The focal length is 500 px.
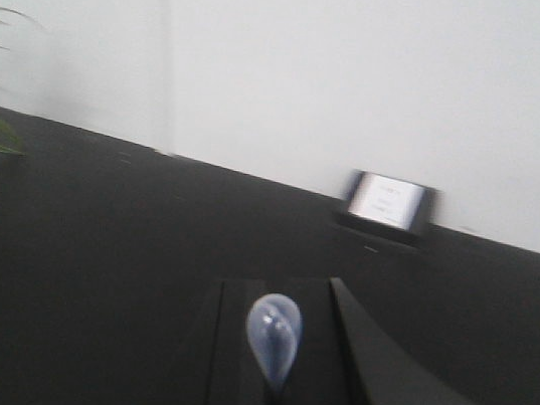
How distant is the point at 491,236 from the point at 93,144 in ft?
2.698

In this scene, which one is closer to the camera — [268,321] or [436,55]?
[268,321]

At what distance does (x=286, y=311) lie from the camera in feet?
0.329

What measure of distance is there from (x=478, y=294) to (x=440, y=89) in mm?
301

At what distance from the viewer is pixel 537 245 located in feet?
2.508

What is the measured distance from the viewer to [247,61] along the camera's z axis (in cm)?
87.5

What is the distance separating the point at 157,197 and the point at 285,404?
2.715 feet

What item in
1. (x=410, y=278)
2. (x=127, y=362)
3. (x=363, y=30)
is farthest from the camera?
(x=363, y=30)

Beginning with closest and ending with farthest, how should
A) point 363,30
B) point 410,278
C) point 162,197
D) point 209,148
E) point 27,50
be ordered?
point 410,278, point 363,30, point 162,197, point 209,148, point 27,50

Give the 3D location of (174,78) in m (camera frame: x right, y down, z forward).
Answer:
(-0.189, -0.245, 0.971)

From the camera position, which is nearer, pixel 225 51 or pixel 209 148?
pixel 225 51

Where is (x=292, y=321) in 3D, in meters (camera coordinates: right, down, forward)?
(0.004, 0.024, 0.100)

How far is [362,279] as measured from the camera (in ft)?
2.280

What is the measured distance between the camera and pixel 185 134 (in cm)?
101.5

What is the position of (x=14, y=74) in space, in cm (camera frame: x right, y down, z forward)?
(-62.1, -31.2, 120.8)

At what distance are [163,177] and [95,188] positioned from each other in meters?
0.125

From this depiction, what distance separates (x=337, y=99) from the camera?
82.2 centimetres

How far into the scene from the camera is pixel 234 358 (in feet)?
0.298

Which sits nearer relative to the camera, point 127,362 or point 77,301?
point 127,362

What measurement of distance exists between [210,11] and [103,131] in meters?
0.427

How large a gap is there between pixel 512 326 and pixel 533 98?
31.0cm

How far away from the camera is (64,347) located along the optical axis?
1.845 feet

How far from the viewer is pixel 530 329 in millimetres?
621
